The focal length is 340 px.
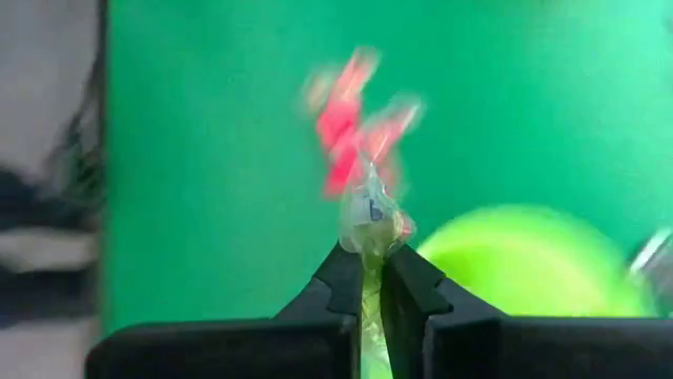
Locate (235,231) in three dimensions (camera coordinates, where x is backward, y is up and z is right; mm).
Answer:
(-336, -39, -106)

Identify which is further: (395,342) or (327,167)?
(327,167)

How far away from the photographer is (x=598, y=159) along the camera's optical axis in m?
0.319

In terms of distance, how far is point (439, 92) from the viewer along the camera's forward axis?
13.80 inches

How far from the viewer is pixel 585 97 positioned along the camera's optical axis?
1.097ft

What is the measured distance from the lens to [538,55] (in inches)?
13.76

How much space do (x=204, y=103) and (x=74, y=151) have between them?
13.3 cm

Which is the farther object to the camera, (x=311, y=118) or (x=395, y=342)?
(x=311, y=118)

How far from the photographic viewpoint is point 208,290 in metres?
0.324

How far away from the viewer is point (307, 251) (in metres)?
0.325

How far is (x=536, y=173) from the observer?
322 mm

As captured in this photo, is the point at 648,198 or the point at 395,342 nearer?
the point at 395,342

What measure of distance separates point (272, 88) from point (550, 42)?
29.5 centimetres

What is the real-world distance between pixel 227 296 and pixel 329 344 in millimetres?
318

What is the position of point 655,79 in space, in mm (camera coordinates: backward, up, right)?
(-332, 109, 306)

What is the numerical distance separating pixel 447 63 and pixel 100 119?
1.267 feet

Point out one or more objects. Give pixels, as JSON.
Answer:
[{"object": "silvery-clear candy", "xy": [370, 215]}]

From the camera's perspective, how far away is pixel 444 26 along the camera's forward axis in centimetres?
36.7
